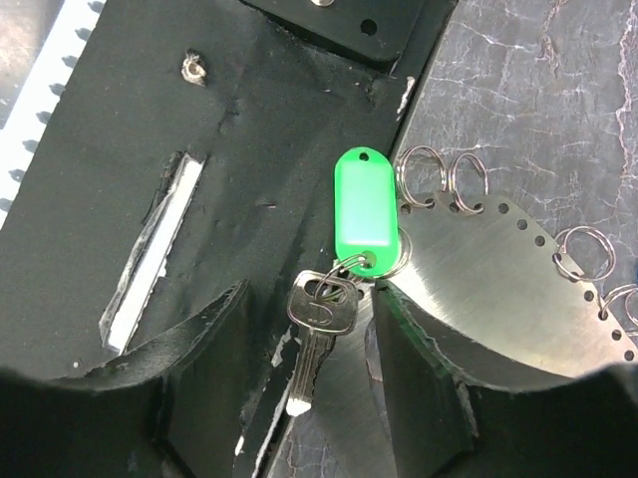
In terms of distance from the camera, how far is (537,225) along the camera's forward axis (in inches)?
6.64

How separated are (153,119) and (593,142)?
0.171 metres

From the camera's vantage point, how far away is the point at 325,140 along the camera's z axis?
159 millimetres

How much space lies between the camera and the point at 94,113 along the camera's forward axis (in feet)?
0.488

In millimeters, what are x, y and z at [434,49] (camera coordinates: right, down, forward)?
(45, -74, 167)

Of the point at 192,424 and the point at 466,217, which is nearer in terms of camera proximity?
the point at 192,424

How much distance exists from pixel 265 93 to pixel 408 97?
0.178 feet

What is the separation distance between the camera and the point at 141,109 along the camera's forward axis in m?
0.150

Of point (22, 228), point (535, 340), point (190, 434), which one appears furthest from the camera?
point (535, 340)

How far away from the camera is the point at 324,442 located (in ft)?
0.514

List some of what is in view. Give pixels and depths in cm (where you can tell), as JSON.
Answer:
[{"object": "silver key", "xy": [321, 329], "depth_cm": 15.0}, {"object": "green tag", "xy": [366, 211], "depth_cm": 14.8}, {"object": "keyring", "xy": [495, 270]}]

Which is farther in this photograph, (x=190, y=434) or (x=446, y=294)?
(x=446, y=294)

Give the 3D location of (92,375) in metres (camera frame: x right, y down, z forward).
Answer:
(-0.039, 0.024, 0.073)

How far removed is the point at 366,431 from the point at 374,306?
48 mm

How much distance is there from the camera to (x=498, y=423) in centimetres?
4.9

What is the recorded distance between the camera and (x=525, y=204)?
169 millimetres

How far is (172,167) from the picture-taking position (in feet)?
0.494
